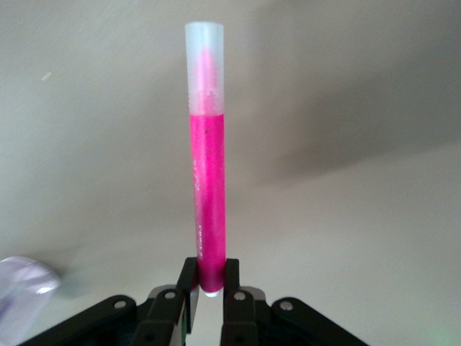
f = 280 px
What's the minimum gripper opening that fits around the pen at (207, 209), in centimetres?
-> 1.4 centimetres
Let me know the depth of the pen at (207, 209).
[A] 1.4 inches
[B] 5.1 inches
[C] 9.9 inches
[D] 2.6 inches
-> [B]
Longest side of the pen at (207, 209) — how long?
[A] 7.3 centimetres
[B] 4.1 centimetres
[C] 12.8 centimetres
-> [C]
